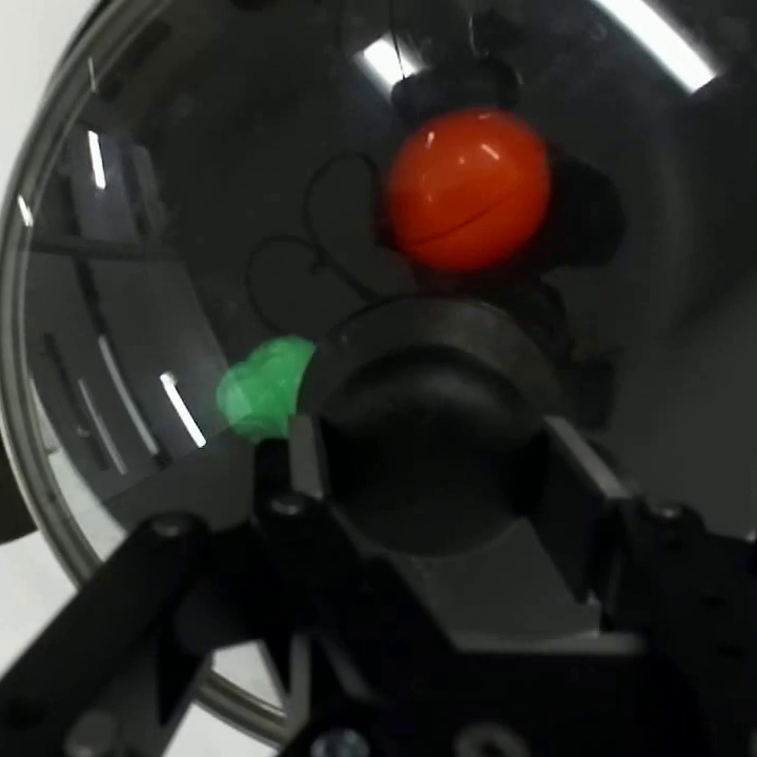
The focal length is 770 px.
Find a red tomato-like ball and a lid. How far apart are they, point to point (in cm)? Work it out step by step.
Red tomato-like ball: at (469, 182), depth: about 27.1 cm
Lid: at (417, 150), depth: about 27.8 cm
Offset in the image plane: about 2.1 cm
Depth offset = 27.8 - 27.1 = 0.7 cm
Straight-line distance = sqrt(offset in the image plane^2 + depth offset^2) = sqrt(2.1^2 + 0.7^2) = 2.2 cm
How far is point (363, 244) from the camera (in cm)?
30.8
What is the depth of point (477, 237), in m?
0.277
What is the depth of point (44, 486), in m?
0.241
